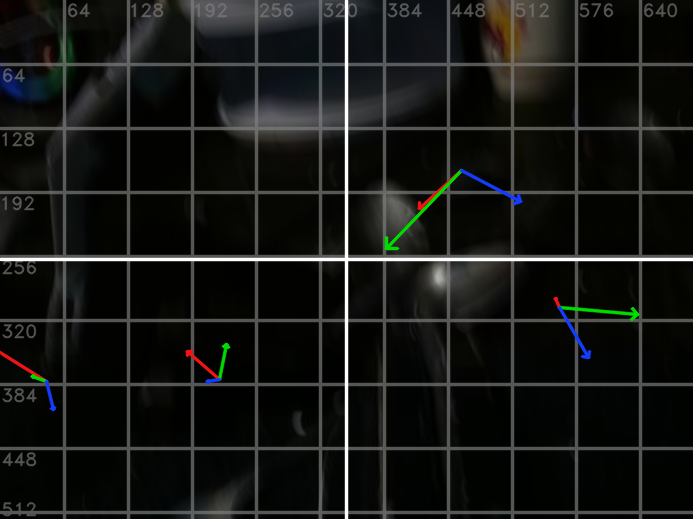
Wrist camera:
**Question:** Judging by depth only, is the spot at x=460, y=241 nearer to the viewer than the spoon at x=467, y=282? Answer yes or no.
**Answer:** No.

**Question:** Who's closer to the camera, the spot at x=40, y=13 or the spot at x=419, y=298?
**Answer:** The spot at x=419, y=298.

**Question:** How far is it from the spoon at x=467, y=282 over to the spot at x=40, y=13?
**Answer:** 0.370 m.

